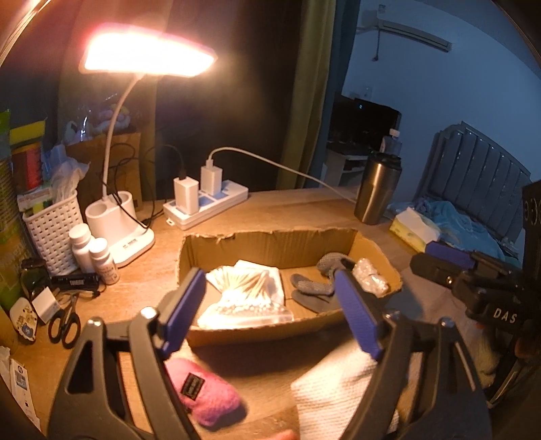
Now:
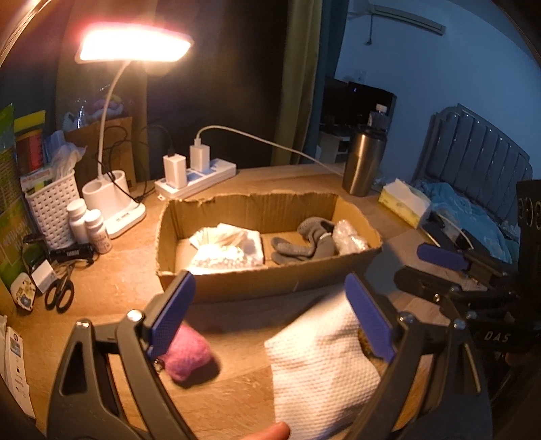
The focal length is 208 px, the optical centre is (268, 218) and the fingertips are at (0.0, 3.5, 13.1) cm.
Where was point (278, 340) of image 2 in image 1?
[304, 383]
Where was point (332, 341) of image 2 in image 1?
[356, 382]
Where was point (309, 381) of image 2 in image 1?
[335, 418]
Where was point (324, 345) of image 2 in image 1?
[349, 386]
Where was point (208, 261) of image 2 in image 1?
[233, 308]
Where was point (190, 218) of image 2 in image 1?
[208, 254]
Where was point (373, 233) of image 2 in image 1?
[393, 273]
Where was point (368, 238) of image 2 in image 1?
[388, 278]
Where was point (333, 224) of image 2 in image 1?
[353, 262]
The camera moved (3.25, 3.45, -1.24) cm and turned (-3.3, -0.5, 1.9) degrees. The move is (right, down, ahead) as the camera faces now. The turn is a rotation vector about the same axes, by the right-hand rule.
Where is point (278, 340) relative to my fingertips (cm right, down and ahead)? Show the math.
Match in image 1: (304, 383)
Lens distortion: too large to triangulate
Depth by eye ≈ 17.6 cm
Right of the camera ≈ 0.9 cm
Down from the camera ≈ 11.8 cm
From the fingertips = (right, down, depth) - fingertips = (0.9, 11.8, 17.6) - (0.0, 3.5, 13.1) = (0.9, 8.3, 4.5) cm
If I closed now, would that point be between the fingertips? no
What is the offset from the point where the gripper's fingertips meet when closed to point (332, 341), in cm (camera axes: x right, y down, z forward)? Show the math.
Match in image 1: (356, 382)
Lens distortion: too large to triangulate
Depth by eye ≈ 16.5 cm
Right of the camera ≈ 6.1 cm
Down from the camera ≈ 11.7 cm
From the fingertips = (right, down, depth) - fingertips = (6.1, 11.7, 16.5) - (0.0, 3.5, 13.1) = (6.1, 8.2, 3.4) cm
If I closed now, would that point be between the fingertips? no
